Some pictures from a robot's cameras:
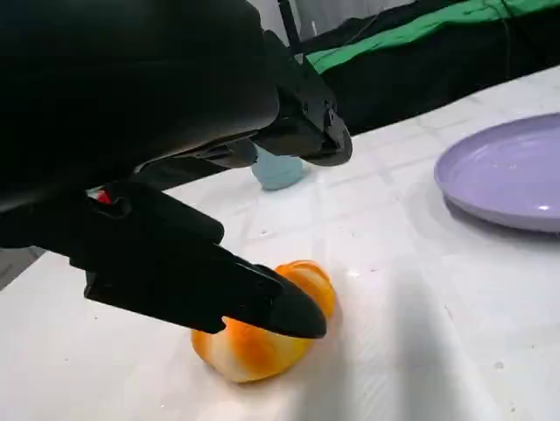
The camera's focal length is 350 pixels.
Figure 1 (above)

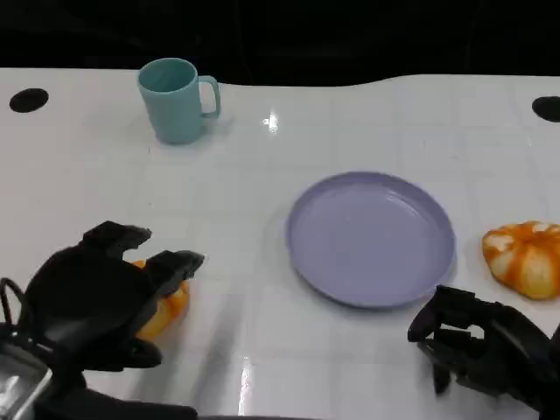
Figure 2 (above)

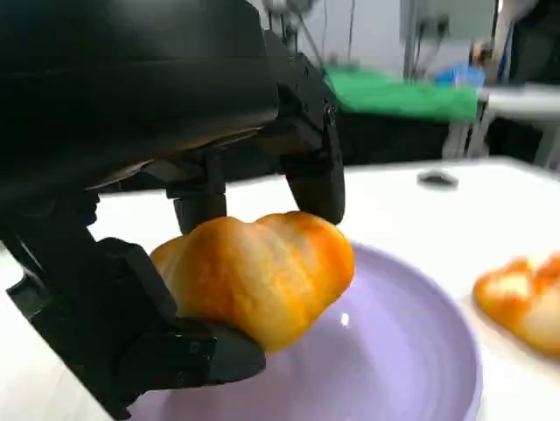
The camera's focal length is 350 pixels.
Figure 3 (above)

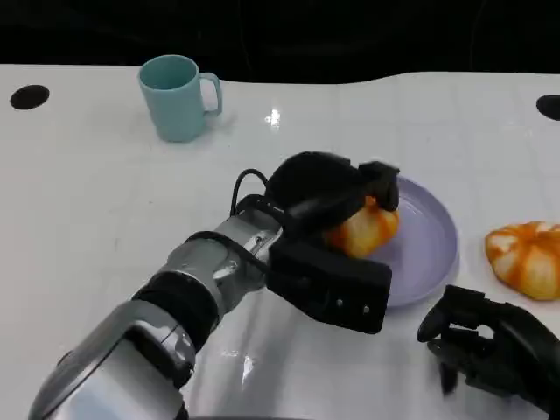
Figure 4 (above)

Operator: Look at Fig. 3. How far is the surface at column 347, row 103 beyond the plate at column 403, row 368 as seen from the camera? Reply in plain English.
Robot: Around 534 millimeters, I think.
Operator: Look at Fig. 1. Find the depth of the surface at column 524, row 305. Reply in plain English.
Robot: Looks like 207 millimeters.
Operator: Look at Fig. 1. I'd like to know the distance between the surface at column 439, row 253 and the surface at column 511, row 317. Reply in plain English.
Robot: Best guess: 76 millimeters.
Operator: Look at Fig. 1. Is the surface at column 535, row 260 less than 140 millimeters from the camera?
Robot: No.
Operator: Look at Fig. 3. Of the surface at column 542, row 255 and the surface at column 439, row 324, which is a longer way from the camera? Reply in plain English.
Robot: The surface at column 542, row 255 lies farther out.
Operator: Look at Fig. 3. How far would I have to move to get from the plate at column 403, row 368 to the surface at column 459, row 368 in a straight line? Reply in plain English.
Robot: They're about 31 millimeters apart.
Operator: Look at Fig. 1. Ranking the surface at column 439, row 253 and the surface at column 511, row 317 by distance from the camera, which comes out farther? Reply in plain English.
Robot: I think the surface at column 439, row 253.
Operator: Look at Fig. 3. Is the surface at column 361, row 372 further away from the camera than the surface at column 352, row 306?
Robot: No.
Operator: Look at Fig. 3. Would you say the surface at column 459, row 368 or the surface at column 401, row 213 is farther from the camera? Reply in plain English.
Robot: The surface at column 401, row 213 lies farther out.
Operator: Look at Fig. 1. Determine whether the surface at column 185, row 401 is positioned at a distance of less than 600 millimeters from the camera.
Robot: Yes.
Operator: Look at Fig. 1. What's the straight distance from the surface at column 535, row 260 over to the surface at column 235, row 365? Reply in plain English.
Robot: Approximately 212 millimeters.
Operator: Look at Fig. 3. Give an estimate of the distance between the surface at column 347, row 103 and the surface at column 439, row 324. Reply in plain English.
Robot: 600 millimeters
